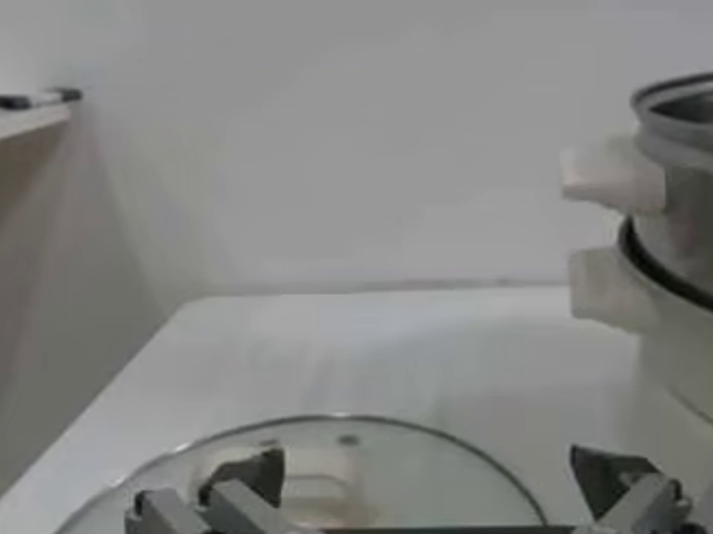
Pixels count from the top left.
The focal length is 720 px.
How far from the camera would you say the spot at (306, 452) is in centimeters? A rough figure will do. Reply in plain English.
Approximately 36 centimetres.
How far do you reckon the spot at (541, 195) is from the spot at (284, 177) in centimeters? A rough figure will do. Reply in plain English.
Roughly 26 centimetres in a straight line.
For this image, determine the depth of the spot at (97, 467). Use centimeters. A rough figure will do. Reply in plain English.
49 centimetres from the camera.
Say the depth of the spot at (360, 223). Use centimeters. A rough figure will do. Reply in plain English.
That's 74 centimetres.
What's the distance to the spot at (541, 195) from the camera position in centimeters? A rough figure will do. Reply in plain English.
70 centimetres.
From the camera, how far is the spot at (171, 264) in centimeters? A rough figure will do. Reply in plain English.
The depth is 79 centimetres.
